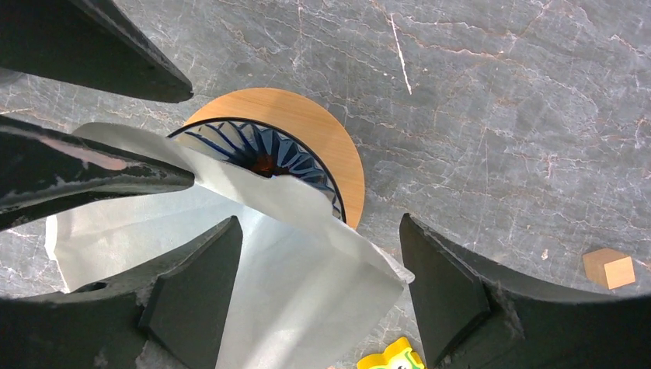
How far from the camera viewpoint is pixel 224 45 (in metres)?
0.278

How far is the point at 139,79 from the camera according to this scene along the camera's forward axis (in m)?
0.110

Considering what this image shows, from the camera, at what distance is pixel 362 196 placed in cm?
20.4

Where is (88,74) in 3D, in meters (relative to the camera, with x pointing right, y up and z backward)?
(-0.075, 0.035, -0.104)

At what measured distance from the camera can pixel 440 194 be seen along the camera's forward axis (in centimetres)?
30.5

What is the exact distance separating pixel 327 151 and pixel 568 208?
25.7 cm

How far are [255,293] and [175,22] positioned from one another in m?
0.244

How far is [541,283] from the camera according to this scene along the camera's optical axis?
0.078m

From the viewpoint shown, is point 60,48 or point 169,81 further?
point 169,81

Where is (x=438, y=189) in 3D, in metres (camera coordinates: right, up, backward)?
(0.102, -0.005, -0.304)

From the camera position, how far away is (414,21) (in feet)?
0.930

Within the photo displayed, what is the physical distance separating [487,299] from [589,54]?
1.082 feet

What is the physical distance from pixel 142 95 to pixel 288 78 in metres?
0.176

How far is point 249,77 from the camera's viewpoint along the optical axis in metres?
0.282

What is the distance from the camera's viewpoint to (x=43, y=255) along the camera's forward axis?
0.292 m

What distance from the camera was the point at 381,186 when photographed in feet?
0.986

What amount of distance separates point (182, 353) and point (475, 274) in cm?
7.7

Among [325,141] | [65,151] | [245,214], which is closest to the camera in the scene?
[65,151]

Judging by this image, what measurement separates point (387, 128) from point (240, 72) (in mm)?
134

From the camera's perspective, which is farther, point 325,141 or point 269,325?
point 325,141

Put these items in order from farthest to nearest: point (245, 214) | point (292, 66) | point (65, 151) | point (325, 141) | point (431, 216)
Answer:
1. point (431, 216)
2. point (292, 66)
3. point (325, 141)
4. point (245, 214)
5. point (65, 151)

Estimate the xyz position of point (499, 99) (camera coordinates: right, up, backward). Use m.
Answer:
(0.153, 0.075, -0.296)

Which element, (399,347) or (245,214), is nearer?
(245,214)
